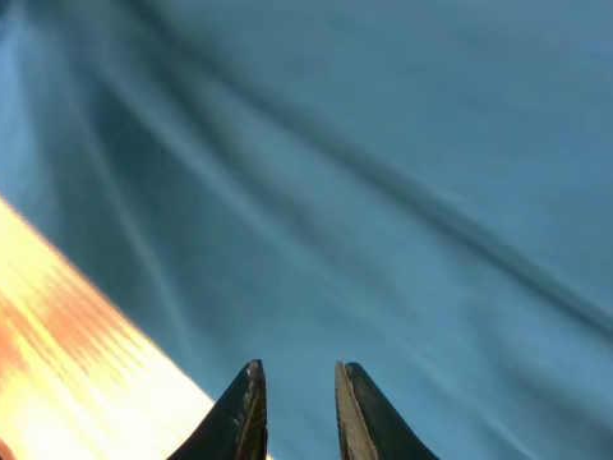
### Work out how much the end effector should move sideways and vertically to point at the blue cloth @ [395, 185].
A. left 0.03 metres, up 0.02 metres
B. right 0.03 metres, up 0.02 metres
B

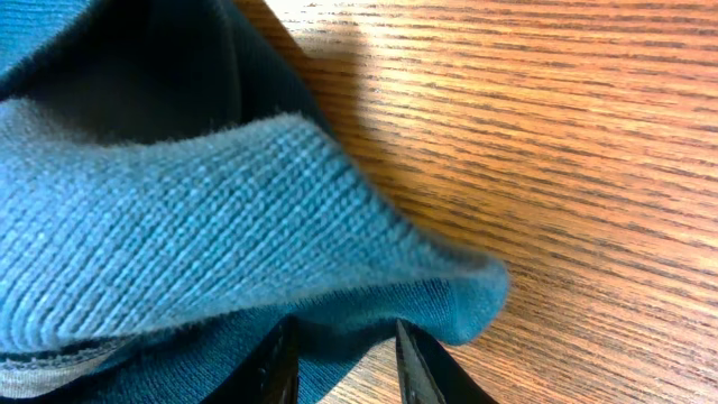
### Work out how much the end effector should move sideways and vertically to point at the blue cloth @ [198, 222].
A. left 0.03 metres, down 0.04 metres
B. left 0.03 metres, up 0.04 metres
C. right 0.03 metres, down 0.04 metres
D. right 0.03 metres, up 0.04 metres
B

